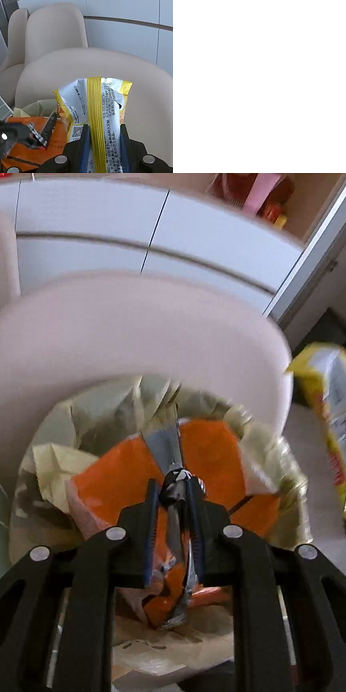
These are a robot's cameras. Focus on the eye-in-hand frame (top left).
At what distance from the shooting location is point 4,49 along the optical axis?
2.105 meters

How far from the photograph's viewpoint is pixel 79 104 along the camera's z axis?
0.132 m

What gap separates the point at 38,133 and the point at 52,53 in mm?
165

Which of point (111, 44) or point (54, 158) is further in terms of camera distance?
point (111, 44)

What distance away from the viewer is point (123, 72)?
0.821ft

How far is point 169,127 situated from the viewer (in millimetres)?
222

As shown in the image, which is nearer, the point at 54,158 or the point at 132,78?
the point at 54,158

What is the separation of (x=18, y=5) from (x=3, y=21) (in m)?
0.612

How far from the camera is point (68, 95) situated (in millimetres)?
140

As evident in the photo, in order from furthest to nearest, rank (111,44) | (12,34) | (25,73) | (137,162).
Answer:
(12,34) > (111,44) > (25,73) > (137,162)

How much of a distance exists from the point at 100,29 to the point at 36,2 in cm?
61.6

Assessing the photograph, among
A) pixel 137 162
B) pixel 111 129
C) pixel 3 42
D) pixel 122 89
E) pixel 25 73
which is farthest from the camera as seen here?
pixel 3 42

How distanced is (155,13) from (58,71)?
1.784 feet

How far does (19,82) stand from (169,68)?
2.242ft

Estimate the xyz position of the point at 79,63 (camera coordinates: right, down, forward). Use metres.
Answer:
(-0.013, -0.041, 0.285)

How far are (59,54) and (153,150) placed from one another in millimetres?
250

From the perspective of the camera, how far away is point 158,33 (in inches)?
25.50

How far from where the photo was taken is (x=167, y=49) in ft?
2.174

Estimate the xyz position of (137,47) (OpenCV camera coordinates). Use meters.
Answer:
(0.259, -0.206, 0.772)

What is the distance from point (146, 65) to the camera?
0.772 feet

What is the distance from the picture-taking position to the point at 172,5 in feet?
1.706

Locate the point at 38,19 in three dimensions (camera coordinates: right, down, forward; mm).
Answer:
(-278, -376, 817)
